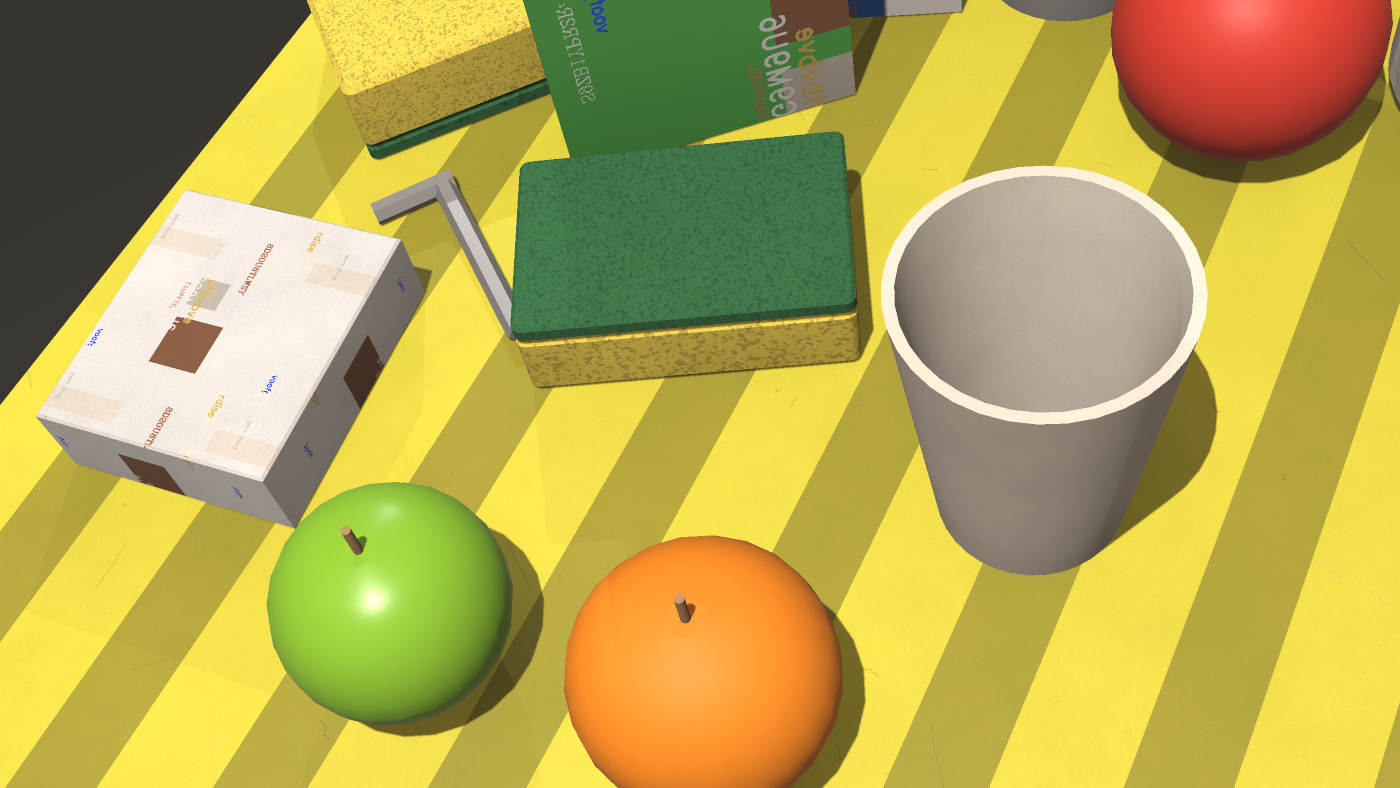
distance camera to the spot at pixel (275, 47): 160.4 cm
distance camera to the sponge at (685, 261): 48.1 cm
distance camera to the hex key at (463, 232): 52.9 cm
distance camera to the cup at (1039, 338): 44.5 cm
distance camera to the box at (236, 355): 48.7 cm
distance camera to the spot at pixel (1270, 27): 45.7 cm
